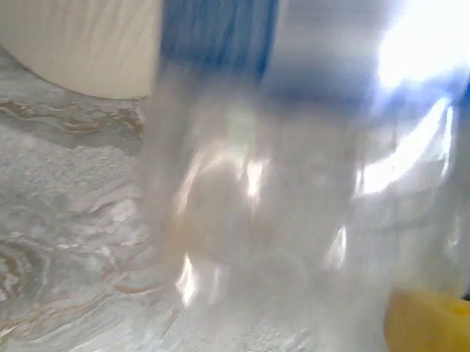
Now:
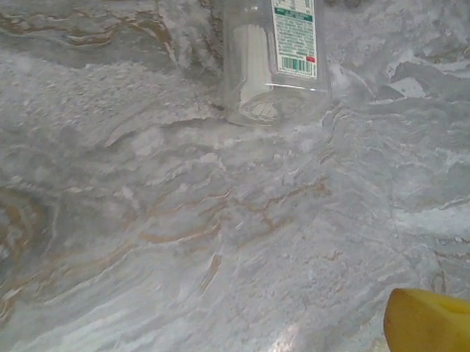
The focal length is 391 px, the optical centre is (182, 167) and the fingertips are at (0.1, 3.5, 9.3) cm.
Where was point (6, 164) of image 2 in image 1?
[8, 221]
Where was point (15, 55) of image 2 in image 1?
[22, 134]
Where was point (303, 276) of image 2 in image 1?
[243, 326]
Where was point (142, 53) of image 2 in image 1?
[121, 140]
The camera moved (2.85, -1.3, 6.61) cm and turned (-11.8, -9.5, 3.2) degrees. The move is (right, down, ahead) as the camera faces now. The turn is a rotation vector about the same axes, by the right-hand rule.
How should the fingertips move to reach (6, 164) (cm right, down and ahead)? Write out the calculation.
Match in image 1: (8, 221)
Lens distortion: small
With the camera's turn undone = (8, 221) rotated by (11.8, 9.5, -3.2) degrees = (83, 146)
Parallax in x = 83 − 6 = 77 px
Pixels from centre = 83 − 182 = -99 px
Depth = (focal length × move right − pixels from centre × move ahead) / parallax = (391 × 2.85 − (-99) × 6.61) / 77 = (1114.35 − (-654.39)) / 77 = 1768.74 / 77 = 23.0 cm
Right of the camera = (x − centre x) × depth / focal length = (6 − 182) × 23.0 / 391 = -10.4 cm
Down from the camera = (y − centre y) × depth / focal length = (164 − 167) × 23.0 / 391 = -0.2 cm
Offset = (right, down, depth) − fingertips = (-10.4, -0.2, 23.0) − (0.1, 3.5, 9.3) = (-10.5, -3.7, 13.7) cm
Would the fingertips close on that exact spot? no
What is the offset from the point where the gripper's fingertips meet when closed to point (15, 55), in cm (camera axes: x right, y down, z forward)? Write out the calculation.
Match in image 1: (22, 134)
Lens distortion: small
With the camera's turn undone = (22, 134) rotated by (11.8, 9.5, -3.2) degrees = (86, 61)
Parallax in x = 86 − 15 = 71 px
Pixels from centre = 86 − 182 = -96 px
Depth = (focal length × move right − pixels from centre × move ahead) / parallax = (391 × 2.85 − (-96) × 6.61) / 71 = (1114.35 − (-634.56)) / 71 = 1748.91 / 71 = 24.6 cm
Right of the camera ≈ -10.6 cm
Down from the camera ≈ -7.1 cm
Offset = (right, down, depth) − fingertips = (-10.6, -7.1, 24.6) − (0.1, 3.5, 9.3) = (-10.7, -10.6, 15.3) cm
Would the fingertips close on that exact spot? no
